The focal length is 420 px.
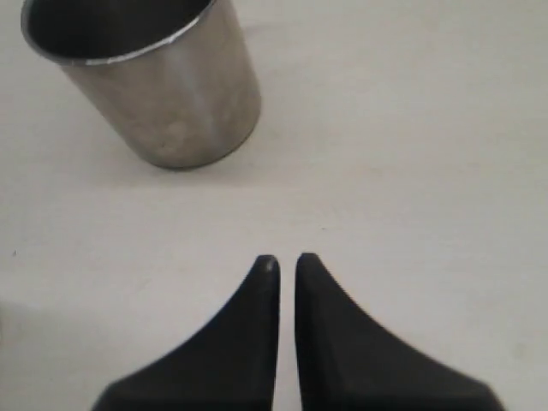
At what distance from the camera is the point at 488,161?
0.202 meters

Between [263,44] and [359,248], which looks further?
[263,44]

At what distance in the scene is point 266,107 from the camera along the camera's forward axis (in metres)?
0.240

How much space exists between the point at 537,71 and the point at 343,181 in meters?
0.125

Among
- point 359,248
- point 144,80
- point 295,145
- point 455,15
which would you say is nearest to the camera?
point 144,80

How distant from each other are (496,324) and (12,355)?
206 mm

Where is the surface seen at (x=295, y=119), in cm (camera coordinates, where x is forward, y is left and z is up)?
(23.3, -1.2, 3.8)

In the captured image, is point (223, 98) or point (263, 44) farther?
point (263, 44)

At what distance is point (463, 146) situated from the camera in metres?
0.209

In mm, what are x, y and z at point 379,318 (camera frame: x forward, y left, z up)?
(174, -44, -53)

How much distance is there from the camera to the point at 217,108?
7.61 inches

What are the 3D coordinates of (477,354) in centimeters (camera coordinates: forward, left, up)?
(16.2, -7.8, -6.3)

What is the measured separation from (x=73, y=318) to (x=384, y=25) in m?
0.235

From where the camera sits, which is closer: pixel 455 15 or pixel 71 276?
pixel 71 276

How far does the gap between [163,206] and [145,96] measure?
2.67 inches

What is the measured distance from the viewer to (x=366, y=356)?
0.066 metres

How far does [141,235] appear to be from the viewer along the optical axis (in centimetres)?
21.0

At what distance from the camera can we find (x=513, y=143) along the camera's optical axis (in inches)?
8.09

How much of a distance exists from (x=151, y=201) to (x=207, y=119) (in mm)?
57

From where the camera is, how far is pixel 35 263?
0.693 feet

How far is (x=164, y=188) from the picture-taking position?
0.223 m

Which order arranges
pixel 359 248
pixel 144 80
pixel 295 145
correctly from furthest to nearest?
pixel 295 145 → pixel 359 248 → pixel 144 80

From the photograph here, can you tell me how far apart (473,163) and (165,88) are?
0.477ft
